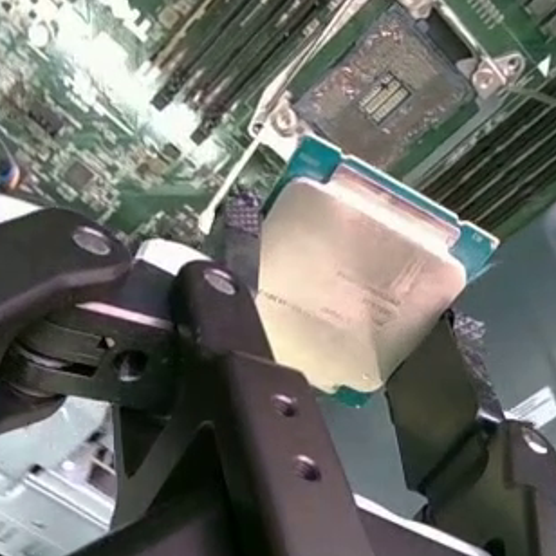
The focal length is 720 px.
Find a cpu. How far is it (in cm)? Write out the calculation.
Location: (360, 287)
Edges: (260, 226), (430, 326)
Span in pixels = √((430 − 260)² + (326 − 226)²) = 197 px
Actual span ≈ 4.1 cm
Depth = focal length × actual span ÷ span in pixels = 720 × 4.1 ÷ 197 = 15.0 cm
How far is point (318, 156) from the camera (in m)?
0.135
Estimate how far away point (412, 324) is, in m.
0.151
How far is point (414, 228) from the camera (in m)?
0.140
